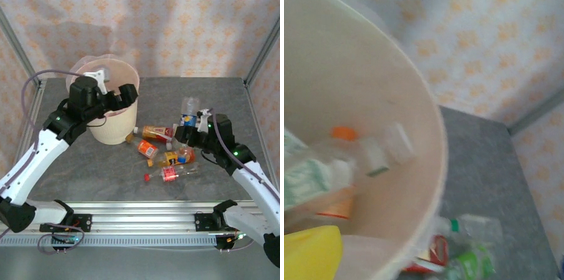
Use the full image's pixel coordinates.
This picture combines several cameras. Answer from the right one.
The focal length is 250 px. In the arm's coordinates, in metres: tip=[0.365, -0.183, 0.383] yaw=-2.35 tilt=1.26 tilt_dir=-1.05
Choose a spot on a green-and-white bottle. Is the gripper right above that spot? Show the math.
Green-and-white bottle: pixel (291, 180)
Where the gripper would land: (379, 268)
Gap right in the picture ≈ -0.058 m
Gap up in the picture ≈ 0.072 m
Picture right, in the arm's axes = (cos(yaw), sin(yaw)) = (cos(-2.35), sin(-2.35)) = (-0.703, -0.711)
Picture up, in the arm's axes = (-sin(yaw), cos(yaw)) = (0.711, -0.703)
Move = gap right × picture right + gap up × picture up = -0.058 × (-0.703, -0.711) + 0.072 × (0.711, -0.703) = (0.092, -0.009) m
New position = tip + move = (0.365, -0.183) + (0.092, -0.009) = (0.457, -0.192) m
Length of the move = √(0.092² + (-0.009)²) = 0.092 m
Lined up (within 0.02 m)? 0.092 ≥ 0.02, so no
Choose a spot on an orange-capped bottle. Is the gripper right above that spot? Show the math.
Orange-capped bottle: pixel (343, 135)
Where the gripper would land: (379, 268)
Gap right in the picture ≈ -0.030 m
Gap up in the picture ≈ 0.173 m
Picture right, in the arm's axes = (cos(yaw), sin(yaw)) = (cos(-2.35), sin(-2.35)) = (-0.703, -0.711)
Picture up, in the arm's axes = (-sin(yaw), cos(yaw)) = (0.711, -0.703)
Move = gap right × picture right + gap up × picture up = -0.030 × (-0.703, -0.711) + 0.173 × (0.711, -0.703) = (0.144, -0.100) m
New position = tip + move = (0.365, -0.183) + (0.144, -0.100) = (0.509, -0.283) m
Length of the move = √(0.144² + (-0.100)²) = 0.175 m
Lined up (within 0.02 m)? 0.175 ≥ 0.02, so no
